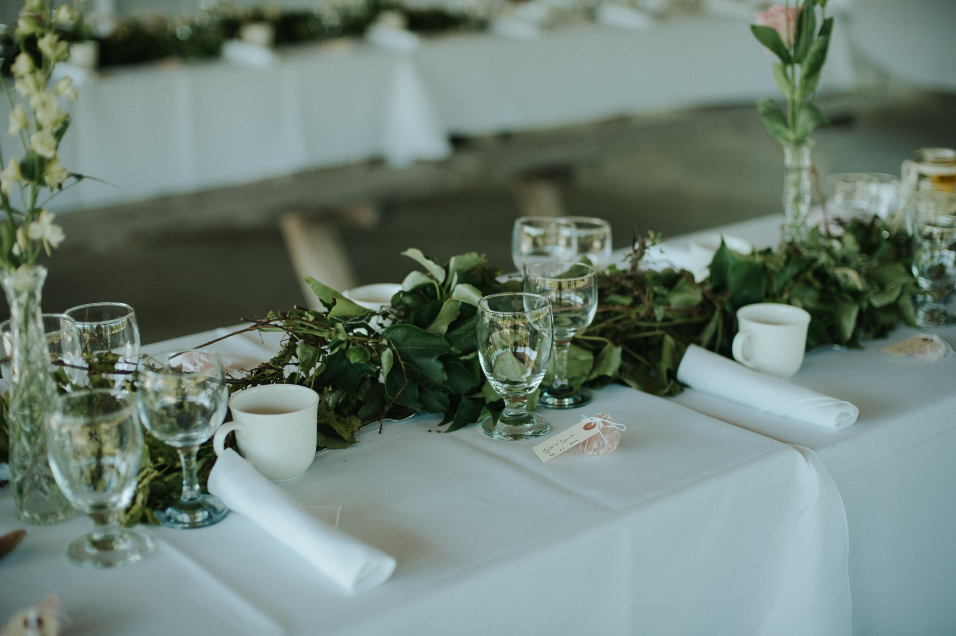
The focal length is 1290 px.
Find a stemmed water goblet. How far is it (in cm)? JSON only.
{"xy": [98, 469], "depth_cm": 110.2}
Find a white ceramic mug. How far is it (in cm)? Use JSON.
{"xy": [273, 428], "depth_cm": 125.4}
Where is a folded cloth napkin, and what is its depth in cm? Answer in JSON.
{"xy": [298, 525], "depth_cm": 114.8}
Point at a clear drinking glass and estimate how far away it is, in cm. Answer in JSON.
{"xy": [184, 423], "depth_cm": 117.3}
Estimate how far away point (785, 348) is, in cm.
151.9
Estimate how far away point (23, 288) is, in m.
1.14
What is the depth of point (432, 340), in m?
1.39
